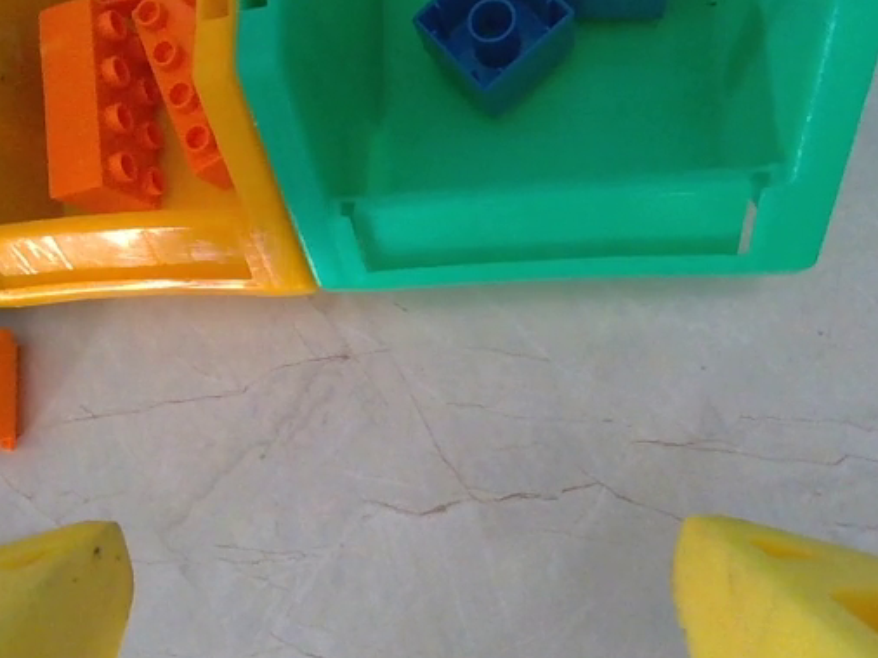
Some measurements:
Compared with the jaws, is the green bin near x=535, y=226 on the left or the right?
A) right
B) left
A
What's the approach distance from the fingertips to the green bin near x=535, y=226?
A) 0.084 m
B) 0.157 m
A
